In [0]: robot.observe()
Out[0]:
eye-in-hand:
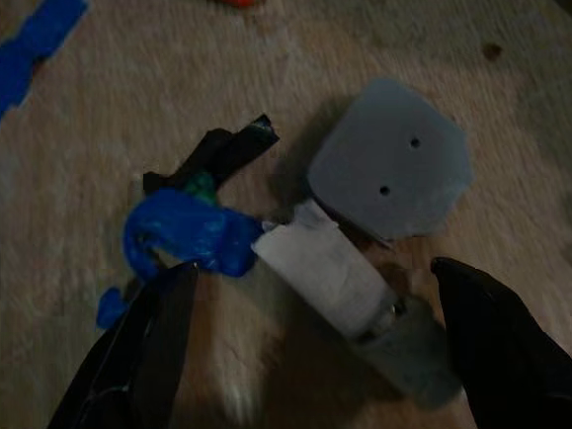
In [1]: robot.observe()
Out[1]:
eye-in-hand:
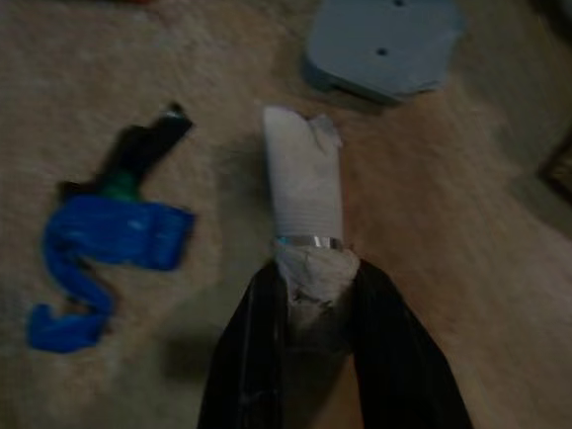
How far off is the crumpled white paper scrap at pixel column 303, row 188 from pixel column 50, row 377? roughly 0.087 m
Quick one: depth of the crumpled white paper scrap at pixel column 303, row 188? The crumpled white paper scrap at pixel column 303, row 188 sits about 0.102 m away.
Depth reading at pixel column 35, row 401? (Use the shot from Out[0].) 0.113 m or so.
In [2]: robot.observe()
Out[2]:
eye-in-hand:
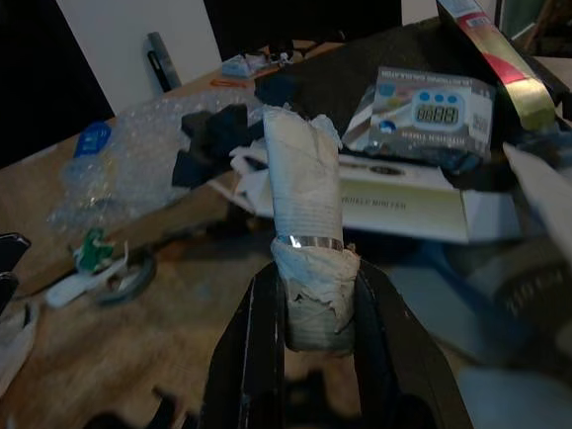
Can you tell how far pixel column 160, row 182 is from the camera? That's 0.352 m.
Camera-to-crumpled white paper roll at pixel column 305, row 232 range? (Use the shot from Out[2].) 0.097 m, roughly.
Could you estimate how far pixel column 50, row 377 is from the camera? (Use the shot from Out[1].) Looks like 0.111 m.
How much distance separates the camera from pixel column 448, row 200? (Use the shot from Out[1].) Looks like 0.122 m.
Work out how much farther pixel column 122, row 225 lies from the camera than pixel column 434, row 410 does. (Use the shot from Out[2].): Something like 0.268 m.
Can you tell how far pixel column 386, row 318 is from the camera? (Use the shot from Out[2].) 0.080 m from the camera.
